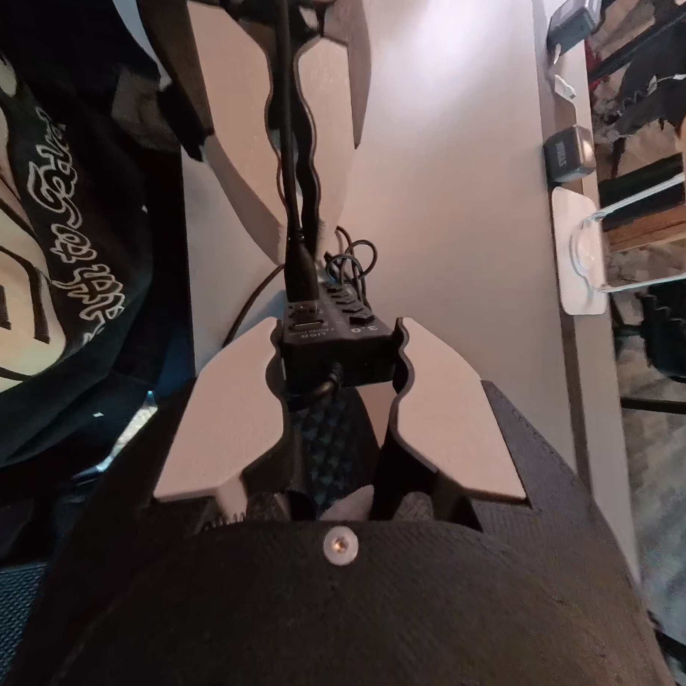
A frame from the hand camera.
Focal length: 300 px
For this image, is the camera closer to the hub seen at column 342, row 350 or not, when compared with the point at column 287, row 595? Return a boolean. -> false
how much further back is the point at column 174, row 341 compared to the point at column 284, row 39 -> Close to 0.169 meters.
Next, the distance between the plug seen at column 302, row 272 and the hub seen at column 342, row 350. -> approx 0.052 meters
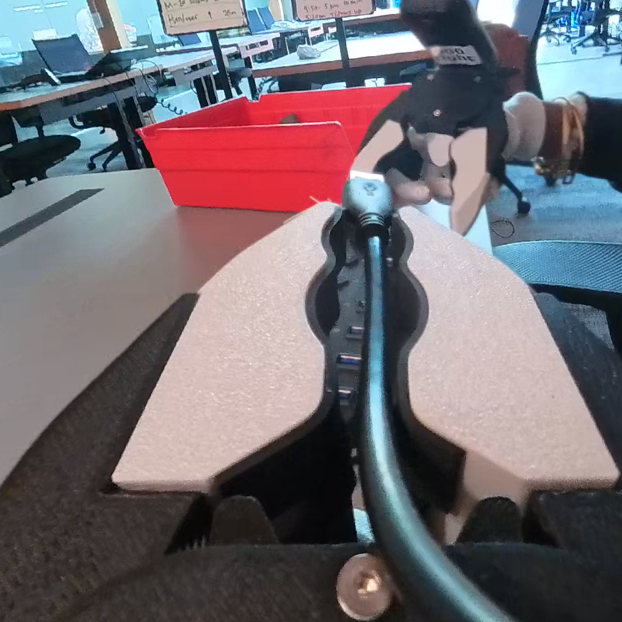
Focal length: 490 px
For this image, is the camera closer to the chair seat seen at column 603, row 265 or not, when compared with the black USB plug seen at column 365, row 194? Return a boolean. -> false
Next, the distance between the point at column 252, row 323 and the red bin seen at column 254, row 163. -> approx 0.475 meters
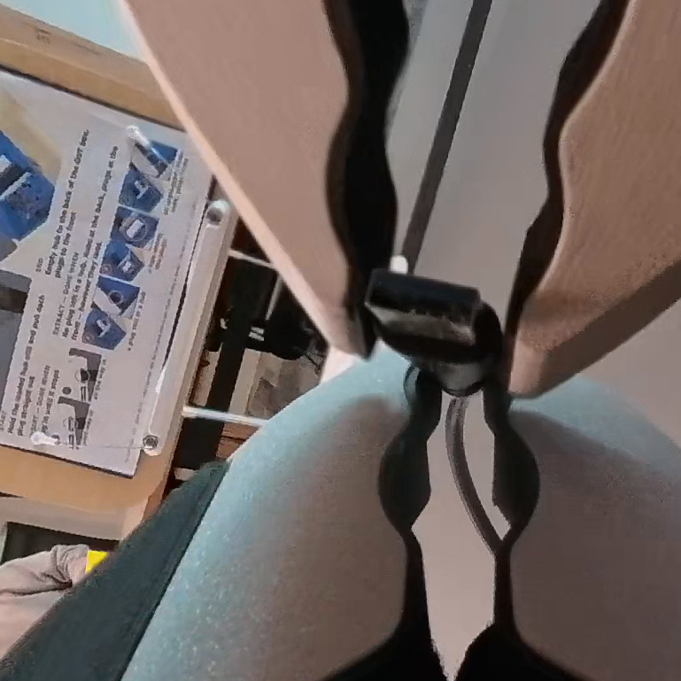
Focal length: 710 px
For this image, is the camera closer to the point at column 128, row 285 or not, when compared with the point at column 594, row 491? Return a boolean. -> false
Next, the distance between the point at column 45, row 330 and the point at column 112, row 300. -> approx 0.056 meters
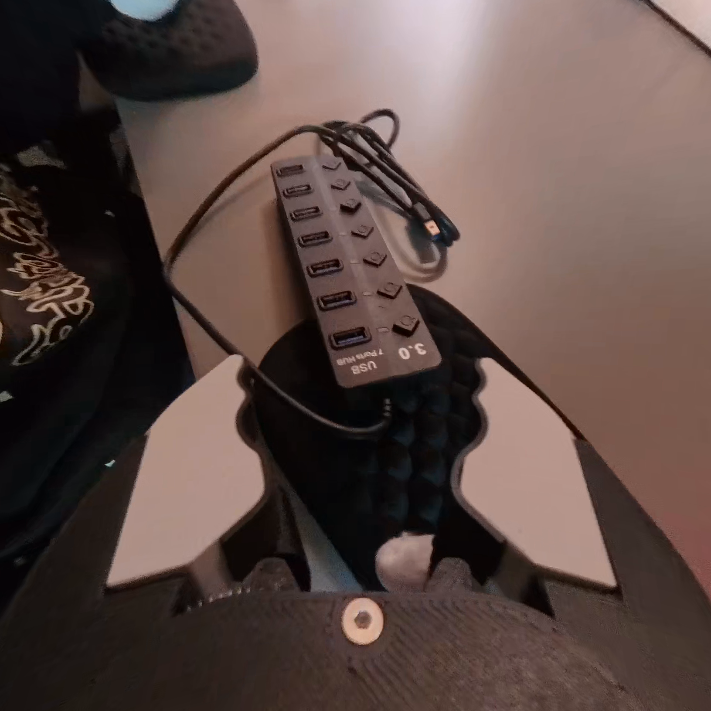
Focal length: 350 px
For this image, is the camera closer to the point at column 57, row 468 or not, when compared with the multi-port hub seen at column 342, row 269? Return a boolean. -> false
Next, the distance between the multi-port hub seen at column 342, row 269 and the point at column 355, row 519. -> approx 0.114 meters
